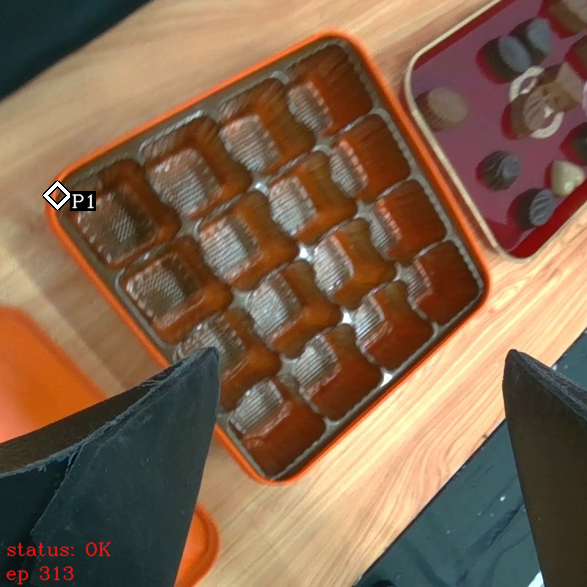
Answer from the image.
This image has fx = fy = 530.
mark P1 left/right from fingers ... Left by 13 cm.
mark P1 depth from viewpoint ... 22 cm.
